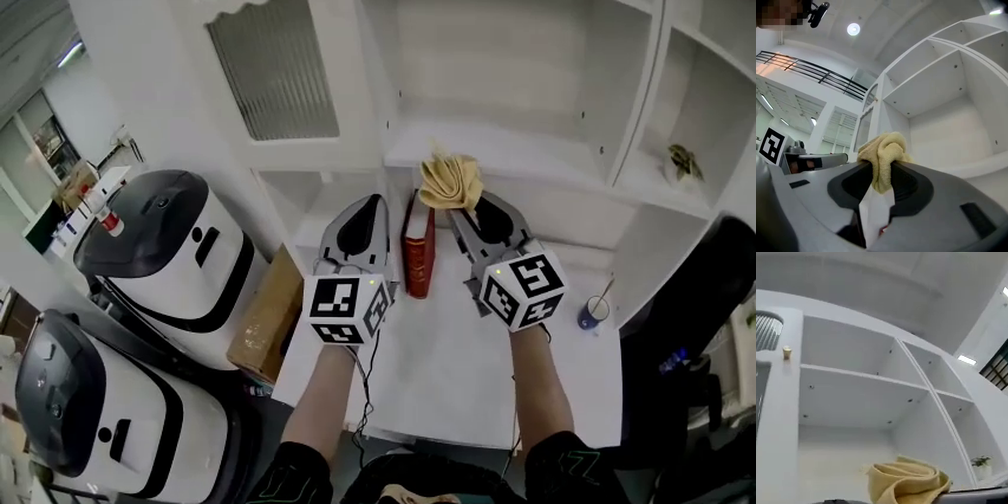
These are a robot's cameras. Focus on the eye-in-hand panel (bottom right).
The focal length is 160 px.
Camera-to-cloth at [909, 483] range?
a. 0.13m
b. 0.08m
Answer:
a
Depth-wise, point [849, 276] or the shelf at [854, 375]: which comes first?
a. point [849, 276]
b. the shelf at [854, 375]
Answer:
b
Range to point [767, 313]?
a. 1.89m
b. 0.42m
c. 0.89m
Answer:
b
